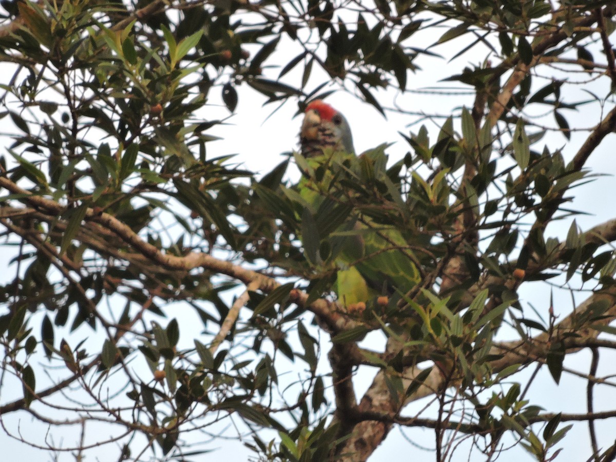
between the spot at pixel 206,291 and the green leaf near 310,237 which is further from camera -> That would be the spot at pixel 206,291.
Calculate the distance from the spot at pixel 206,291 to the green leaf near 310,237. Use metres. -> Somewhere around 0.384 metres.
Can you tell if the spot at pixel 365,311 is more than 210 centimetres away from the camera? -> no
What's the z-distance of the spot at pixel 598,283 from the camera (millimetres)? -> The depth is 1058 millimetres.
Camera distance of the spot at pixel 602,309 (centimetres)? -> The camera is 104.6 centimetres from the spot at pixel 602,309.
